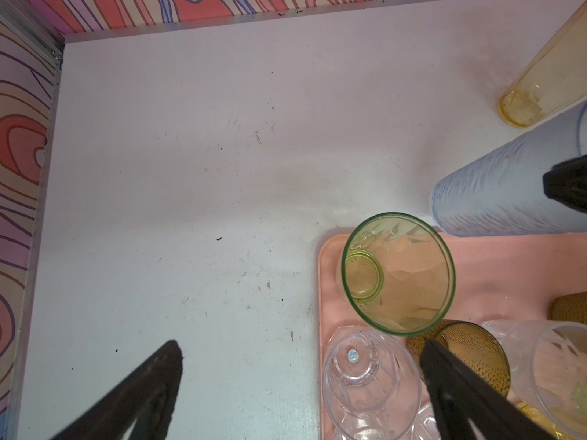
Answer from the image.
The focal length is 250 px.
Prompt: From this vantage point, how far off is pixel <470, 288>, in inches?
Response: Around 12.0 inches

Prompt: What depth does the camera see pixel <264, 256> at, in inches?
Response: Around 12.9 inches

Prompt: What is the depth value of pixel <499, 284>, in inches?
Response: Around 12.0 inches

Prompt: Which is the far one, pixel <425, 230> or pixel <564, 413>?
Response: Pixel <564, 413>

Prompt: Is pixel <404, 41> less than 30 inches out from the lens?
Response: Yes

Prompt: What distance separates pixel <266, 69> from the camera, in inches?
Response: Around 15.5 inches

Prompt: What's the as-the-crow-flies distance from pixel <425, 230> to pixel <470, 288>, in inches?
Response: Around 7.3 inches

